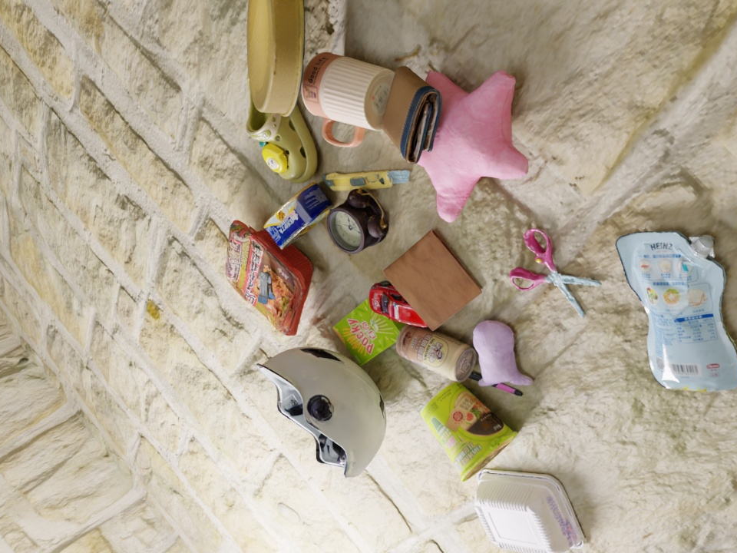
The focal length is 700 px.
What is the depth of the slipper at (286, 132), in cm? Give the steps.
Edge pixels: (249, 90), (296, 182)
Physical span across the line of sight ≈ 15.5 cm
Apparent span = √((296 - 249)² + (182 - 90)²) = 103 px
Depth = focal length × physical span / apparent span = 700 × 15.5 / 103 = 105.3 cm
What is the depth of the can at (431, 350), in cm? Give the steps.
Edge pixels: (399, 333), (473, 369)
Physical span across the line of sight ≈ 12.5 cm
Apparent span = √((473 - 399)² + (369 - 333)²) = 82 px
Depth = focal length × physical span / apparent span = 700 × 12.5 / 82 = 106.7 cm
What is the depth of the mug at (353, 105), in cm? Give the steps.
Edge pixels: (352, 58), (331, 144)
Physical span across the line of sight ≈ 11.6 cm
Apparent span = √((352 - 331)² + (144 - 58)²) = 89 px
Depth = focal length × physical span / apparent span = 700 × 11.6 / 89 = 91.2 cm
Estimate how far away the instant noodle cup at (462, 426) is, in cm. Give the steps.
Edge pixels: (433, 396), (492, 459)
Physical span across the line of sight ≈ 13.2 cm
Apparent span = √((492 - 433)² + (459 - 396)²) = 86 px
Depth = focal length × physical span / apparent span = 700 × 13.2 / 86 = 107.4 cm
